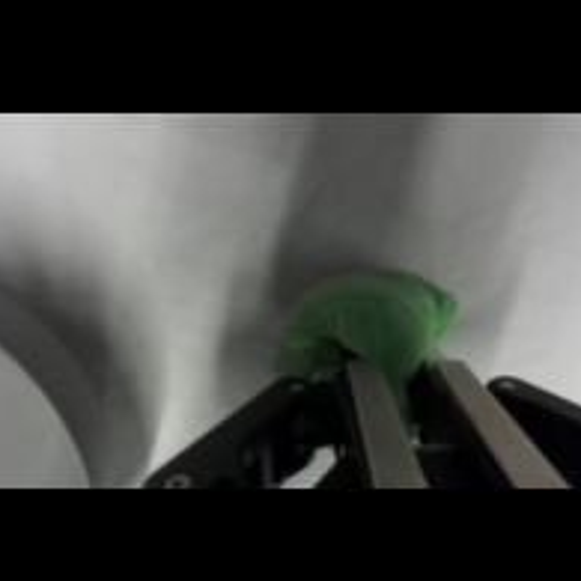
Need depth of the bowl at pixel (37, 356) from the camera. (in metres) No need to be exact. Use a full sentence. Relative to the camera, the bowl at pixel (37, 356) sits at a depth of 0.12 m.
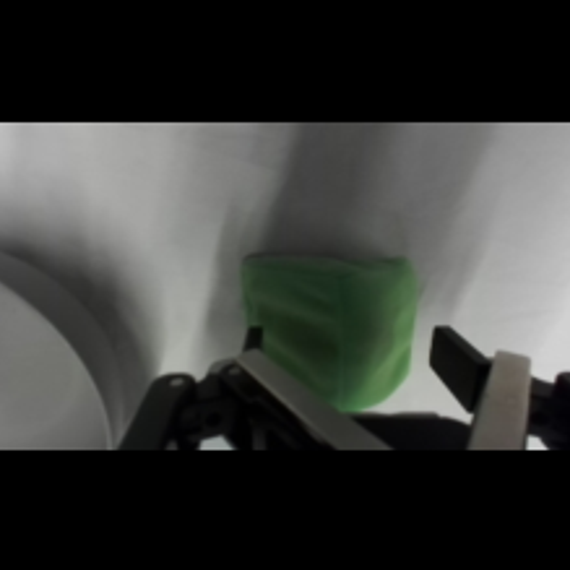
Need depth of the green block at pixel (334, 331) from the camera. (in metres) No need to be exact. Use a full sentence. Relative to the camera, the green block at pixel (334, 331) sits at a depth of 0.16 m.
